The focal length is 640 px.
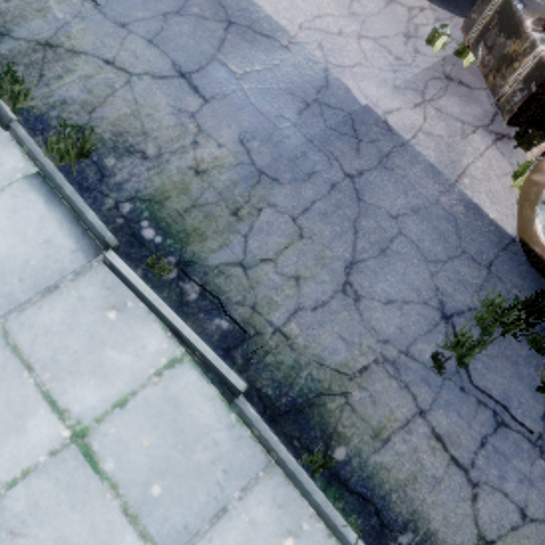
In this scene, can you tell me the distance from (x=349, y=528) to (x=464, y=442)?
1.29 m

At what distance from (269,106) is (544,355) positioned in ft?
11.3

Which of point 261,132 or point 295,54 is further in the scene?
point 295,54

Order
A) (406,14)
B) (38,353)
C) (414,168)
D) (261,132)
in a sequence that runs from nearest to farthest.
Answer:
1. (38,353)
2. (261,132)
3. (414,168)
4. (406,14)

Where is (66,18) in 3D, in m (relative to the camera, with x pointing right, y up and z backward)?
(-2.15, 2.66, -6.19)

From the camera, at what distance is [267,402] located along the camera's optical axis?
497 cm

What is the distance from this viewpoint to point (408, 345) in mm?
5610

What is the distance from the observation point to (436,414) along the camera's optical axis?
5385mm

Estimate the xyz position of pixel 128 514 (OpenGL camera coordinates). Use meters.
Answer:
(-0.95, -1.53, -4.32)

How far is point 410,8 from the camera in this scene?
8.07 metres

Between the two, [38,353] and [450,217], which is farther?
[450,217]

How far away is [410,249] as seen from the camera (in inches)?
241

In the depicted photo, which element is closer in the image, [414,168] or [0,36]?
[0,36]

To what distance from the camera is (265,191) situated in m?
5.91

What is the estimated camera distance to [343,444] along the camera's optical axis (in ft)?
16.5

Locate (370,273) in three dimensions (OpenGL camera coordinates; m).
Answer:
(0.86, 0.03, -5.84)

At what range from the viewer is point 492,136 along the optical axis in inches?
287

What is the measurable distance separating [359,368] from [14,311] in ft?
8.79

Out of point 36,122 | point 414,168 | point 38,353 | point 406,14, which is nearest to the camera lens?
point 38,353

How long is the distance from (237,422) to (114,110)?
10.0ft

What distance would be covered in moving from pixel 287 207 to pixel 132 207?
144cm

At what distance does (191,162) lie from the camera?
5.81 meters

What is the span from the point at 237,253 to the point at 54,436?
81.0 inches
